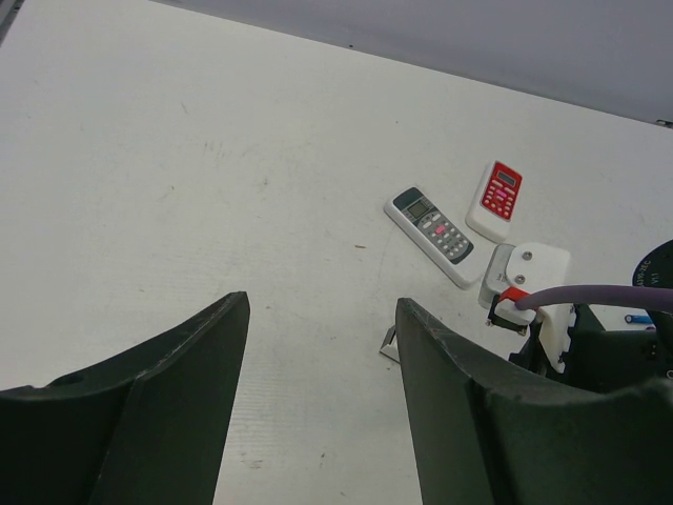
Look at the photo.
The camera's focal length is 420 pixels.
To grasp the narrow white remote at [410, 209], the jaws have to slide right.
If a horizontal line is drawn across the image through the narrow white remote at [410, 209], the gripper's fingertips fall below it.
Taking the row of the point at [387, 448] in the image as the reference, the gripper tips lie above it.
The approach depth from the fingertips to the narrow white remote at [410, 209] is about 25.7 centimeters.
